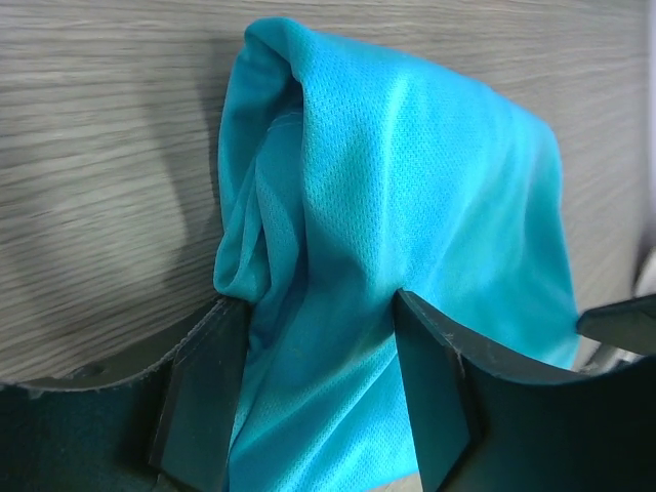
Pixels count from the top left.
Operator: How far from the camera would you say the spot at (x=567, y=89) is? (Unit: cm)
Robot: approximately 34.4cm
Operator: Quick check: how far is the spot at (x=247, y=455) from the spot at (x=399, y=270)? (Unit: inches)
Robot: approximately 3.2in
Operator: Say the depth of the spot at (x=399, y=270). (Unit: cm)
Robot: approximately 13.7cm
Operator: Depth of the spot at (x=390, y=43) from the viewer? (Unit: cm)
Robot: approximately 19.9cm
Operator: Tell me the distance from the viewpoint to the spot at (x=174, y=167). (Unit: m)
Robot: approximately 0.135m
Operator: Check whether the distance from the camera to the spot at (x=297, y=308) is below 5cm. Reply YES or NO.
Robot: NO
